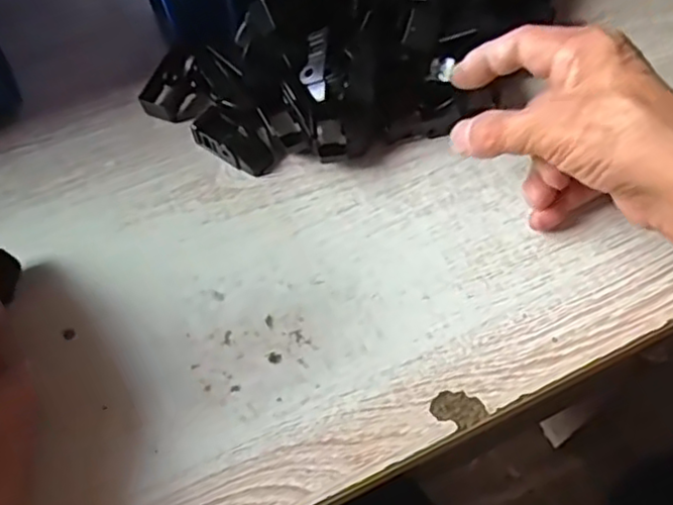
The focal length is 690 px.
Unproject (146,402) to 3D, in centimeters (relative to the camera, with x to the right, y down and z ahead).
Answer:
(-9.8, 7.7, 35.8)

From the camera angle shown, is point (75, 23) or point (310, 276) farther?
point (75, 23)

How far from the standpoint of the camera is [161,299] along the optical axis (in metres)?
0.387

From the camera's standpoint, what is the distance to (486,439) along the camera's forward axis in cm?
109.4

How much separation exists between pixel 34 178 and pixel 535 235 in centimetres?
30.2

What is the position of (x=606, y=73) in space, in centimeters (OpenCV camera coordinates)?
(12.9, -8.5, 33.2)

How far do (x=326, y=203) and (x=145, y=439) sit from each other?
0.164 m

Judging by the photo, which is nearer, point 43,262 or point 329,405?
point 329,405

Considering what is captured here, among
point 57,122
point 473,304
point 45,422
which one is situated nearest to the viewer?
point 45,422

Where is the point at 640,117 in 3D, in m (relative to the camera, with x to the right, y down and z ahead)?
(0.135, -0.060, 0.308)

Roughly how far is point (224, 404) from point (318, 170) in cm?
15.0

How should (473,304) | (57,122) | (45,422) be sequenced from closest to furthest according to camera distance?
(45,422)
(473,304)
(57,122)

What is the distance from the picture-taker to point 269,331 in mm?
375

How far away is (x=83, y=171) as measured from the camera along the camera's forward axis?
426mm

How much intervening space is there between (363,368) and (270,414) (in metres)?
0.054

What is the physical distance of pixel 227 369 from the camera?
0.367 m

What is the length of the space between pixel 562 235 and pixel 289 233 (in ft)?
0.513

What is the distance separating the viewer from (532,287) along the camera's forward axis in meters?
0.382

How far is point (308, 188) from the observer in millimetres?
414

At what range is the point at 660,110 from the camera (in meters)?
0.311

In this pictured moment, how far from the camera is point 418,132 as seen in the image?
0.425 metres

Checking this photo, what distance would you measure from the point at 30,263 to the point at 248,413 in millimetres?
154

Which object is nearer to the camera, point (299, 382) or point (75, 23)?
point (299, 382)
